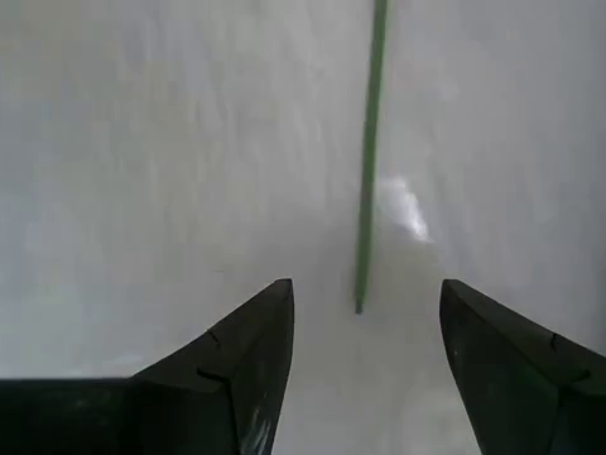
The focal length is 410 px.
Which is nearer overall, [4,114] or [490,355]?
[490,355]

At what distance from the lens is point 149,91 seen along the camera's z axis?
0.537ft

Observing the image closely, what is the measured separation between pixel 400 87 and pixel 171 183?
0.094m

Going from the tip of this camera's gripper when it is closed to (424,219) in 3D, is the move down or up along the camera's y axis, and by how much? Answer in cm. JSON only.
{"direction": "up", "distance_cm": 2.2}

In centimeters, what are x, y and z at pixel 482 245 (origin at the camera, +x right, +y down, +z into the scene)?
(6.3, 0.6, 13.9)

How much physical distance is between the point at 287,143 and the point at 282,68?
0.029 metres

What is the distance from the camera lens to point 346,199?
14.8cm

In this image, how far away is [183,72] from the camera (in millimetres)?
162

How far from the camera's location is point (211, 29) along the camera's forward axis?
162 millimetres

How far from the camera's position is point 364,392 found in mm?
141

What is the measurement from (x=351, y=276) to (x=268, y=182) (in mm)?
46

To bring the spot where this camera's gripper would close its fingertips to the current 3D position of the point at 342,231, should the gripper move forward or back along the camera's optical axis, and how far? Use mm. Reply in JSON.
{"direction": "forward", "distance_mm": 39}

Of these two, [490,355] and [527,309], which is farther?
[527,309]

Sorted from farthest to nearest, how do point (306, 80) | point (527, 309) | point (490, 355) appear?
point (306, 80)
point (527, 309)
point (490, 355)

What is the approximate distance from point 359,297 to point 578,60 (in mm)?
117

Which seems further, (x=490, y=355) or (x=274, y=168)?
(x=274, y=168)

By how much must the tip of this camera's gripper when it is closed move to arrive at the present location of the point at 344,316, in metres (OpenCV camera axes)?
(-0.003, 0.013, 0.036)

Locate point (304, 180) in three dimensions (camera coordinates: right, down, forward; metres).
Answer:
(0.001, -0.018, 0.151)

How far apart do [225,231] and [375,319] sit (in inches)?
2.50

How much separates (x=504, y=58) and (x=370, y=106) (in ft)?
0.170

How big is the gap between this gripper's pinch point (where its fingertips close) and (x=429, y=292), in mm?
42

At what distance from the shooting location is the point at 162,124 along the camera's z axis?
16.2 cm

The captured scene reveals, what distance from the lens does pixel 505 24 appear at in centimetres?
14.4

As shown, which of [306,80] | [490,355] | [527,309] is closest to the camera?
[490,355]

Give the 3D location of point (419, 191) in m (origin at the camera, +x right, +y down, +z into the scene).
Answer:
(0.042, -0.013, 0.144)

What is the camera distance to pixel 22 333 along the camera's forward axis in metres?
0.162

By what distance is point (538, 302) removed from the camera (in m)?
0.134
